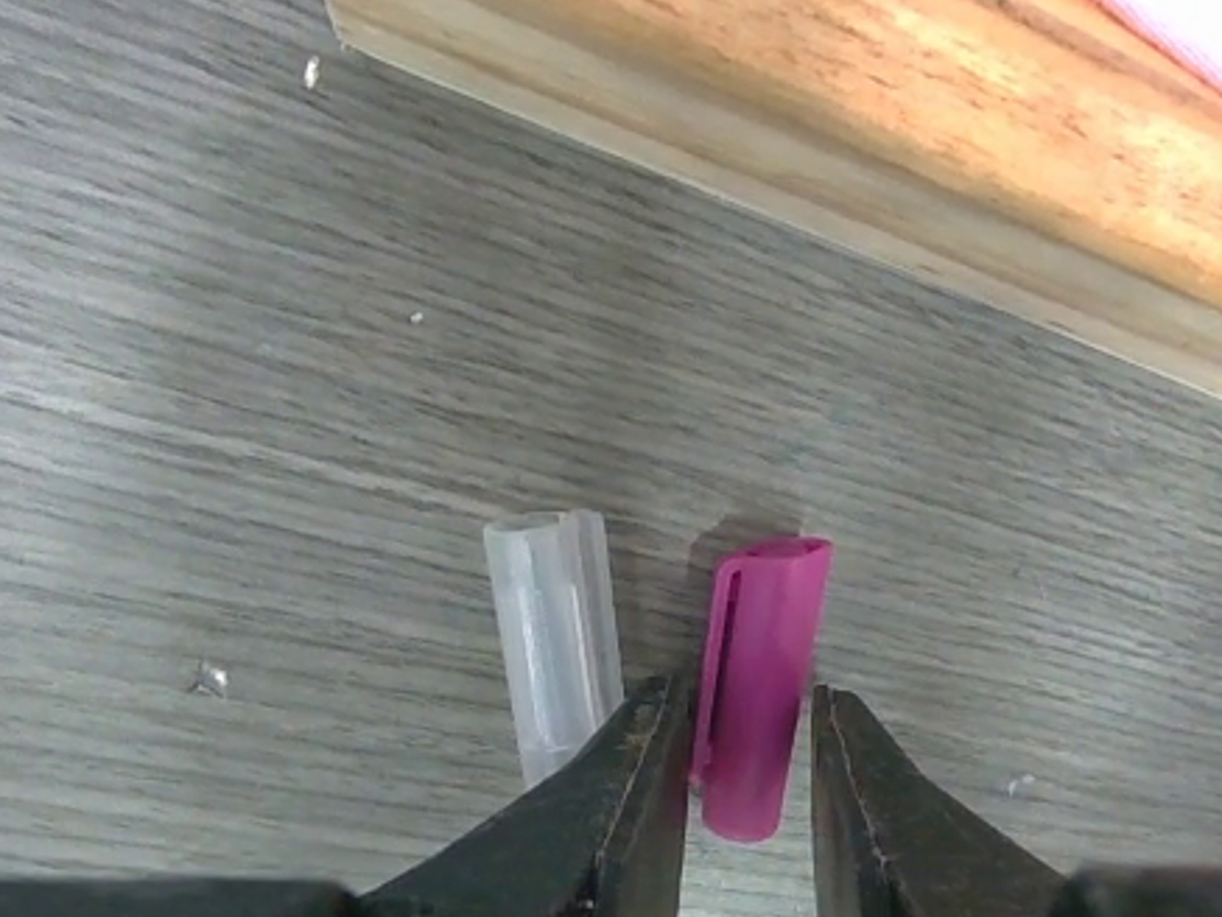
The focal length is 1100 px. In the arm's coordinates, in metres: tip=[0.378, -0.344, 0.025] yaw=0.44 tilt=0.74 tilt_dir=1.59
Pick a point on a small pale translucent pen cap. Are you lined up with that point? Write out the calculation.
Small pale translucent pen cap: pixel (549, 557)
Where the gripper would land if it went straight down: (742, 707)
Offset right in the image ≈ -0.025 m
Offset up in the image ≈ 0.023 m
Image right, in the arm's axes = (cos(yaw), sin(yaw)) = (cos(0.44), sin(0.44)) = (0.905, 0.426)
Image up, in the arm's axes = (-sin(yaw), cos(yaw)) = (-0.426, 0.905)
Move = offset right × image right + offset up × image up = -0.025 × (0.905, 0.426) + 0.023 × (-0.426, 0.905) = (-0.032, 0.010) m
Target = tip + move = (0.378, -0.344) + (-0.032, 0.010) = (0.346, -0.334) m
Length of the move = √((-0.032)² + 0.010²) = 0.034 m
Lined up (within 0.02 m)? 0.034 ≥ 0.02, so no
